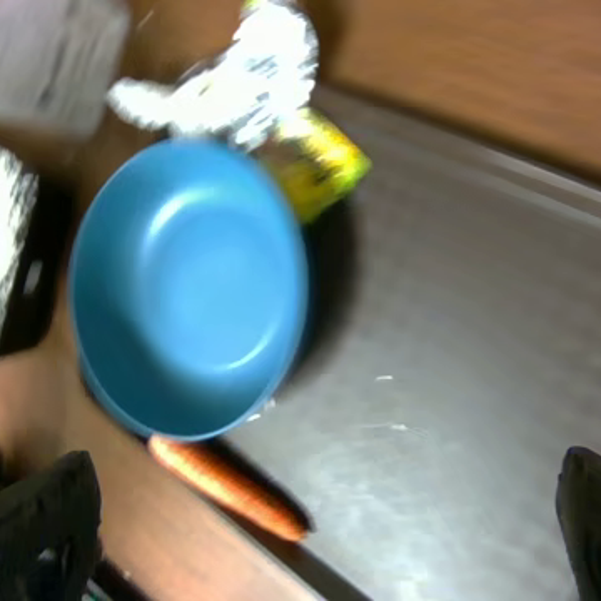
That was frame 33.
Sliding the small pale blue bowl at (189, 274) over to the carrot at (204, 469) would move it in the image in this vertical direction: down.
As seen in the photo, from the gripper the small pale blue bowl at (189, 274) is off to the left.
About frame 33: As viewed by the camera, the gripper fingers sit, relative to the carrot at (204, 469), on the right.
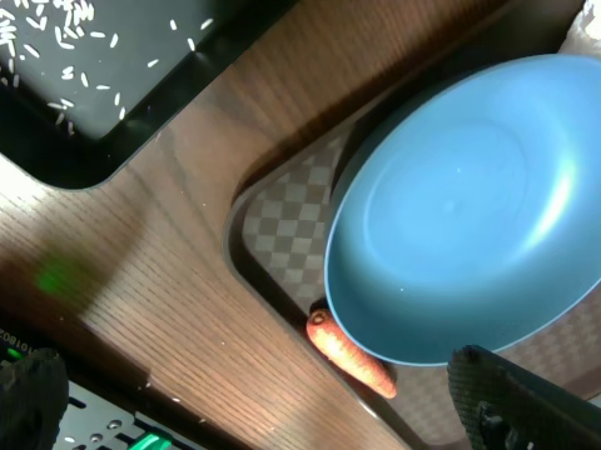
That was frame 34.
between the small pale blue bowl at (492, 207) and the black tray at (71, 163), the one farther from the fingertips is the small pale blue bowl.
